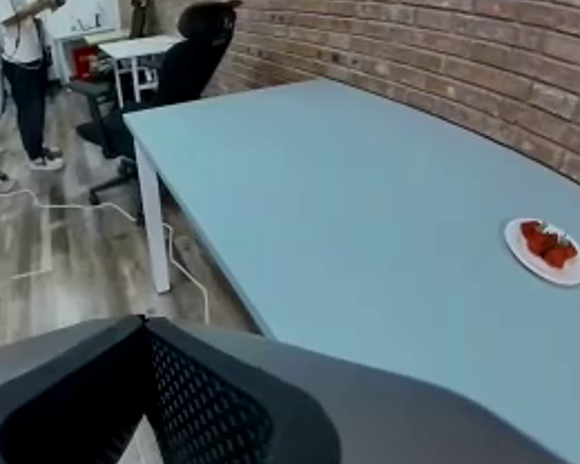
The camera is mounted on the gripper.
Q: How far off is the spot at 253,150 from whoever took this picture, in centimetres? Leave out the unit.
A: 75.0
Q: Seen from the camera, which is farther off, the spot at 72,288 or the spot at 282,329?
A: spot at 72,288
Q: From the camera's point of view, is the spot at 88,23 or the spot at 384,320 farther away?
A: spot at 88,23
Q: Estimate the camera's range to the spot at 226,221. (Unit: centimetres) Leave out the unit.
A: 55.5
